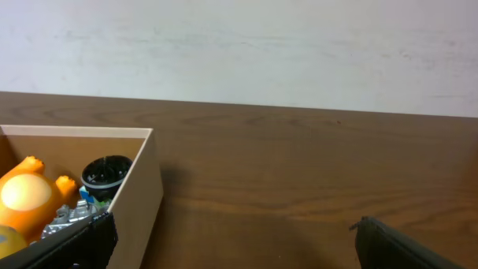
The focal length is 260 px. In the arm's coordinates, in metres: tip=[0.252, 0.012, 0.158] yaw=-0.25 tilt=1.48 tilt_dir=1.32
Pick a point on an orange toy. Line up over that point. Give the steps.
Orange toy: pixel (24, 199)
Spot straight below the gripper: below the image
Error right in the image ≈ -0.202 m
Error up in the image ≈ 0.117 m
Image right, in the arm's axes = (cos(yaw), sin(yaw)) = (cos(-0.25), sin(-0.25)) = (0.969, -0.247)
Image up, in the arm's axes = (-sin(yaw), cos(yaw)) = (0.247, 0.969)
Move = error right × image right + error up × image up = -0.202 × (0.969, -0.247) + 0.117 × (0.247, 0.969) = (-0.167, 0.163) m
Target = tip + move = (0.252, 0.012) + (-0.167, 0.163) = (0.085, 0.175) m
Length of the move = √((-0.167)² + 0.163²) = 0.233 m
Lined up before moving (within 0.02 m)? 0.233 ≥ 0.02, so no
